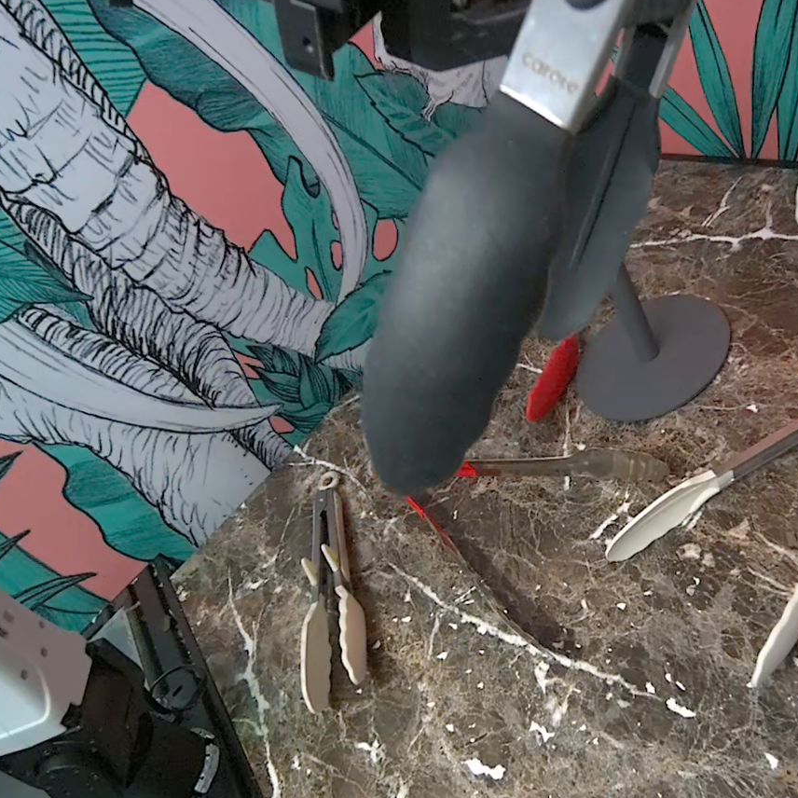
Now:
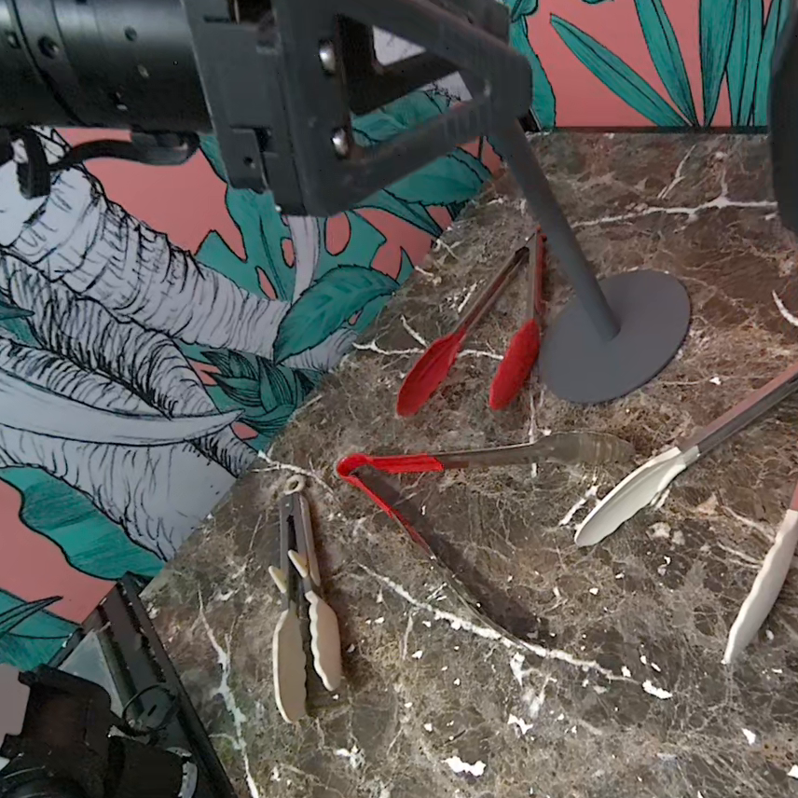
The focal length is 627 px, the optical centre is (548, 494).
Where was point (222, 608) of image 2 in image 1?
[251, 596]
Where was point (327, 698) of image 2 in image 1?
[351, 692]
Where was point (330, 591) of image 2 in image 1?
[359, 587]
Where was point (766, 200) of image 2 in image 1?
out of view
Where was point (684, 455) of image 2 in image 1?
[718, 479]
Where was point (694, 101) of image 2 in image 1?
[743, 133]
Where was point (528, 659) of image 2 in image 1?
[552, 668]
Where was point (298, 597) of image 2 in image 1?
[328, 590]
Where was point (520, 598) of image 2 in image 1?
[547, 608]
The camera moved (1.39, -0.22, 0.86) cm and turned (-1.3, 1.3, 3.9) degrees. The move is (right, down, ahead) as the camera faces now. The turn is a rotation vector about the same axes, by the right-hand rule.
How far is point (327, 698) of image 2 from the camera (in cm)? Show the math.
Same point in image 1: (351, 692)
Lens distortion: small, but non-square pixels can throw off triangulation
Depth ≈ 48.8 cm
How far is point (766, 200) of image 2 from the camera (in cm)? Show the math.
Same point in image 1: out of view, so can't triangulate
Depth ≈ 54.5 cm
